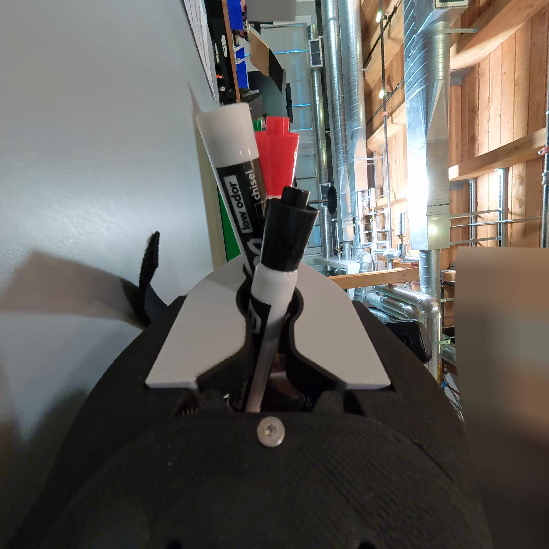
The camera is separated from point 43,209 by 0.08 meters.
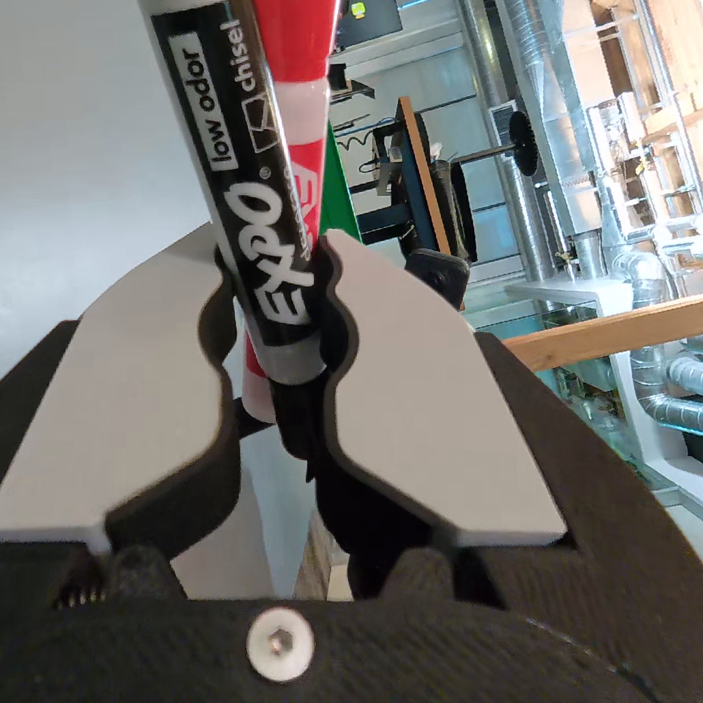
The camera is separated from point 110,472 by 0.07 meters.
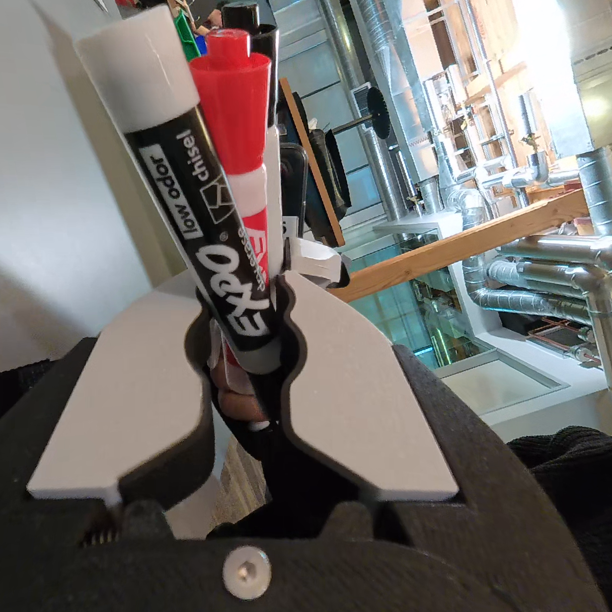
The camera is separated from point 31,475 by 0.06 meters.
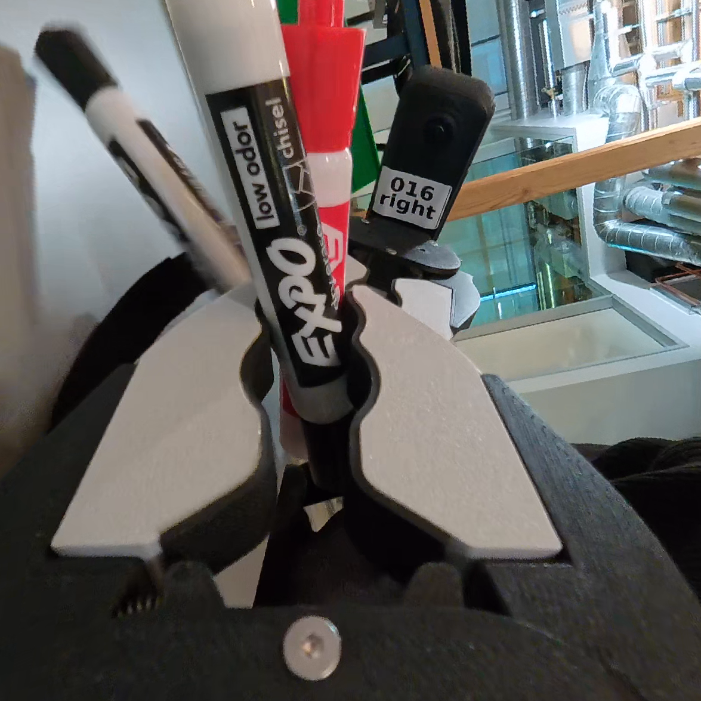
The camera is separated from point 108,482 by 0.07 meters.
